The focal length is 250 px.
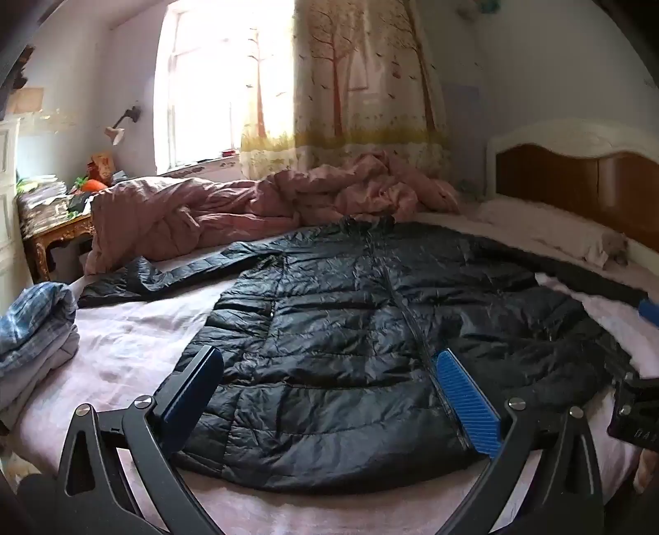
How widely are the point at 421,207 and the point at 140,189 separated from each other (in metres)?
1.087

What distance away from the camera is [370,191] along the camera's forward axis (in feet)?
2.853

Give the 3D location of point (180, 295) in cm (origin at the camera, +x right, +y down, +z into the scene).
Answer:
(-28.2, 3.9, 42.6)

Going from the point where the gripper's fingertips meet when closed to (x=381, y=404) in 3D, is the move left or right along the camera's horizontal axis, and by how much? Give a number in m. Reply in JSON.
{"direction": "right", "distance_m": 0.043}

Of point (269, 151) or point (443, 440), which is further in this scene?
point (269, 151)

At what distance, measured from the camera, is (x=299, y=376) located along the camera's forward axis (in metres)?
0.216

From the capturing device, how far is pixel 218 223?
0.729 meters

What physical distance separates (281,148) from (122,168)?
1201 millimetres

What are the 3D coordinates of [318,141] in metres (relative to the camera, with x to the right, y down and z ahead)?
(-0.047, -0.736, 1.257)

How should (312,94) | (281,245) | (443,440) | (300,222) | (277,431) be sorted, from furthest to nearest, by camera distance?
(312,94) > (300,222) > (281,245) > (277,431) > (443,440)

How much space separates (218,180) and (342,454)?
1.536m

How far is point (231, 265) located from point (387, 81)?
1.246 m

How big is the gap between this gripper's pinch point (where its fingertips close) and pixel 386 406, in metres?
0.098

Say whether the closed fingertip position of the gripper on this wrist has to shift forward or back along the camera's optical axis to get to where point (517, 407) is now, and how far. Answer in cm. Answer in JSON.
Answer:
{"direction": "back", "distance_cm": 7.5}

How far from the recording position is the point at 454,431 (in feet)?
0.471

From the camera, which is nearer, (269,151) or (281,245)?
(281,245)

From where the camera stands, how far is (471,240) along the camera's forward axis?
0.541 metres

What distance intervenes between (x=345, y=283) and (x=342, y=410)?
24.3 cm

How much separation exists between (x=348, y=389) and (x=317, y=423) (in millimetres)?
43

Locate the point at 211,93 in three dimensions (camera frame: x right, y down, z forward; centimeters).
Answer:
(-74.7, -116.9, 119.2)

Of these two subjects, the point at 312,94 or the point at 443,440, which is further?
the point at 312,94

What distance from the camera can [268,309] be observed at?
343 millimetres

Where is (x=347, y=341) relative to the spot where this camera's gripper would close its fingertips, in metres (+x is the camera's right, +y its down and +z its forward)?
(0.022, 0.037, 0.137)

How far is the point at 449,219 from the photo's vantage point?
35.43 inches

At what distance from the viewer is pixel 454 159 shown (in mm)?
1322

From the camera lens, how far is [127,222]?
549 millimetres

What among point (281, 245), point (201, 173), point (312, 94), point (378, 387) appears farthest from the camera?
point (201, 173)
